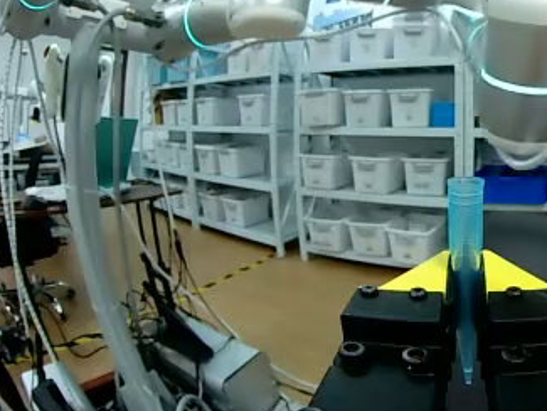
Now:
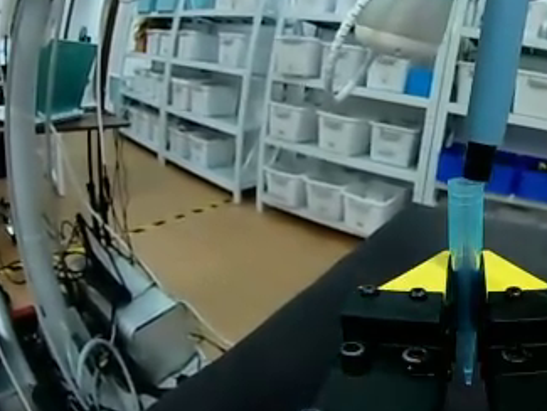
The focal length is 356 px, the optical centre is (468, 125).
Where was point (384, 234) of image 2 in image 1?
hidden
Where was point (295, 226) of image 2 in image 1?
[343, 269]
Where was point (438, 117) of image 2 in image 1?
[466, 143]
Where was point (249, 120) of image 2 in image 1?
[281, 175]
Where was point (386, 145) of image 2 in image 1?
[420, 178]
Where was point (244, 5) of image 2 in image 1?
[259, 66]
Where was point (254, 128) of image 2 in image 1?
[288, 182]
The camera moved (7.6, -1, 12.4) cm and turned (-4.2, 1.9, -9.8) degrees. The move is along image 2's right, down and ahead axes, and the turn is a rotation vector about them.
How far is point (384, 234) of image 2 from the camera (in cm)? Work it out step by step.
Match in image 1: hidden, so can't triangulate
Depth ≈ 53.6 cm
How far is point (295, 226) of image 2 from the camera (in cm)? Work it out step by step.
Match in image 1: (343, 269)
Lens distortion: too large to triangulate
Depth ≈ 205.5 cm
